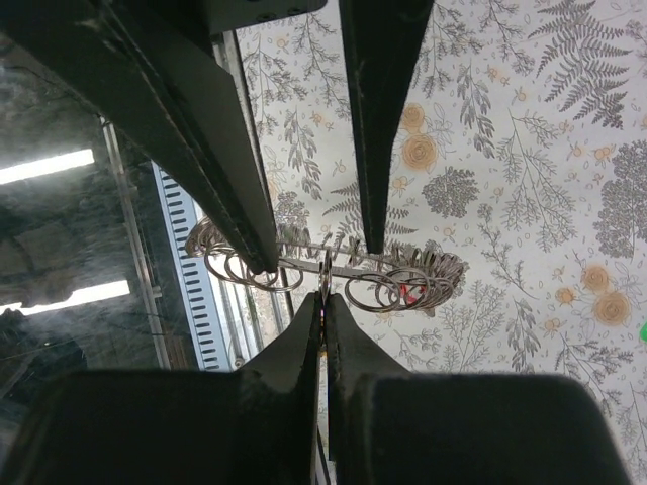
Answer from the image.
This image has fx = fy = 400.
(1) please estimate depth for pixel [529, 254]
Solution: Roughly 45.6 cm
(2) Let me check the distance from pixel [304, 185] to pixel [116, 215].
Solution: Roughly 23.9 cm
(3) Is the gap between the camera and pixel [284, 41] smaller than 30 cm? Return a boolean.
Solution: False
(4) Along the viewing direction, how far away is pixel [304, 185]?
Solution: Roughly 46.8 cm
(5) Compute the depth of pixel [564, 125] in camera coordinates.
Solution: Roughly 43.8 cm
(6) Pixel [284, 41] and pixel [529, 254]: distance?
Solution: Roughly 37.4 cm
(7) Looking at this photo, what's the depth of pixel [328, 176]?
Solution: Roughly 46.5 cm
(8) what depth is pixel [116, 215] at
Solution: Roughly 49.0 cm
